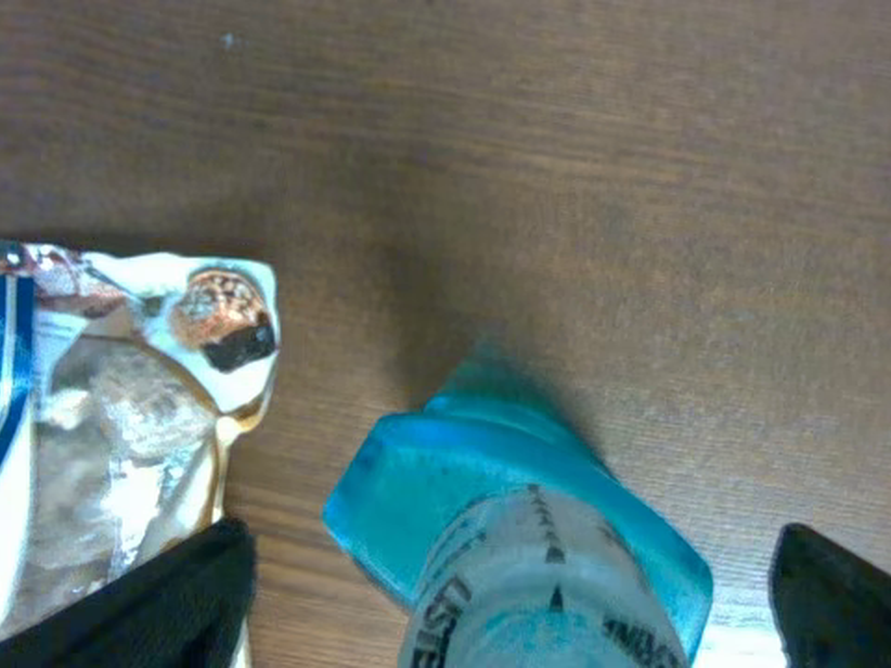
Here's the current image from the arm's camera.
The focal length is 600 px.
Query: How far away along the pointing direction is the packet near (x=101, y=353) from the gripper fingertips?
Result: Around 0.111 meters.
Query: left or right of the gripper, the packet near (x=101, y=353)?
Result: Left.
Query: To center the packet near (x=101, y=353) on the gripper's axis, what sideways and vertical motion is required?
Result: Left by 0.142 meters, down by 0.021 meters.
